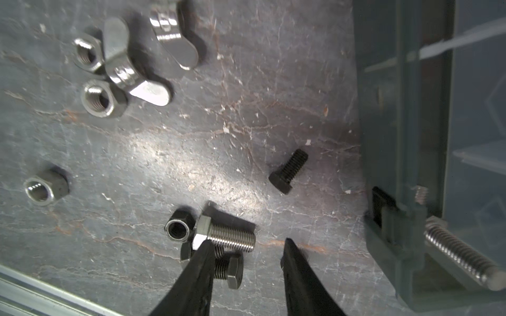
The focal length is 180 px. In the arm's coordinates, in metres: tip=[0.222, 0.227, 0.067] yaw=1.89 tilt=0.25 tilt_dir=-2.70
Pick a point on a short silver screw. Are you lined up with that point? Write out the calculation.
Short silver screw: pixel (230, 235)
Where the gripper would land: (249, 199)
Offset right in the picture ≈ -0.015 m
Offset up in the picture ≈ -0.023 m
Picture right, in the arm's axes = (cos(yaw), sin(yaw)) = (cos(1.89), sin(1.89)) = (-0.314, 0.949)
Picture up, in the arm's axes = (-sin(yaw), cos(yaw)) = (-0.949, -0.314)
Move = offset right × picture right + offset up × picture up = -0.015 × (-0.314, 0.949) + (-0.023) × (-0.949, -0.314) = (0.027, -0.007) m
Goal = tip + move = (0.222, 0.227) + (0.027, -0.007) = (0.249, 0.220) m
Length of the move = √(0.027² + (-0.007)²) = 0.028 m
Lined up (within 0.02 m)? 0.028 ≥ 0.02, so no
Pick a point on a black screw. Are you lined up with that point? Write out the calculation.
Black screw: pixel (288, 172)
Where the gripper would land: (249, 199)
Offset right in the picture ≈ 0.030 m
Offset up in the picture ≈ 0.027 m
Picture right, in the arm's axes = (cos(yaw), sin(yaw)) = (cos(1.89), sin(1.89)) = (-0.314, 0.949)
Picture up, in the arm's axes = (-sin(yaw), cos(yaw)) = (-0.949, -0.314)
Move = offset right × picture right + offset up × picture up = 0.030 × (-0.314, 0.949) + 0.027 × (-0.949, -0.314) = (-0.035, 0.020) m
Goal = tip + move = (0.222, 0.227) + (-0.035, 0.020) = (0.187, 0.247) m
Length of the move = √((-0.035)² + 0.020²) = 0.040 m
Lined up (within 0.02 m)? 0.040 ≥ 0.02, so no
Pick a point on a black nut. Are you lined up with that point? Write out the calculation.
Black nut: pixel (178, 227)
Where the gripper would land: (249, 199)
Offset right in the picture ≈ -0.059 m
Offset up in the picture ≈ -0.020 m
Picture right, in the arm's axes = (cos(yaw), sin(yaw)) = (cos(1.89), sin(1.89)) = (-0.314, 0.949)
Picture up, in the arm's axes = (-sin(yaw), cos(yaw)) = (-0.949, -0.314)
Move = offset right × picture right + offset up × picture up = -0.059 × (-0.314, 0.949) + (-0.020) × (-0.949, -0.314) = (0.038, -0.050) m
Goal = tip + move = (0.222, 0.227) + (0.038, -0.050) = (0.260, 0.177) m
Length of the move = √(0.038² + (-0.050)²) = 0.063 m
Lined up (within 0.02 m)? 0.063 ≥ 0.02, so no
